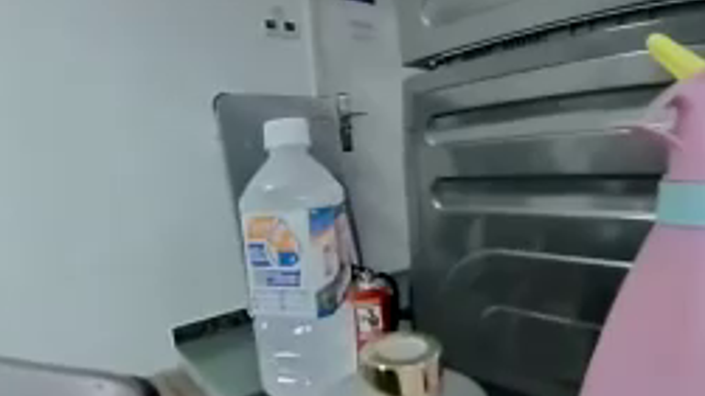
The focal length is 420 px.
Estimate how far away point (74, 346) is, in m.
1.58
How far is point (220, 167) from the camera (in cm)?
193.1
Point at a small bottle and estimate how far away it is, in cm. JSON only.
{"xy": [293, 203], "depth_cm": 26.4}
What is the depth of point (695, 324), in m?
0.13
